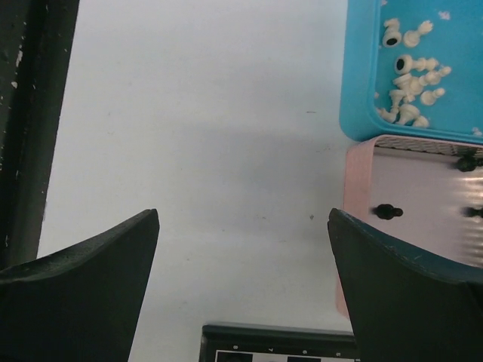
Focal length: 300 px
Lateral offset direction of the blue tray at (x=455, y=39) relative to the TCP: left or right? right
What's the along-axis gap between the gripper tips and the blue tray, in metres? 0.24
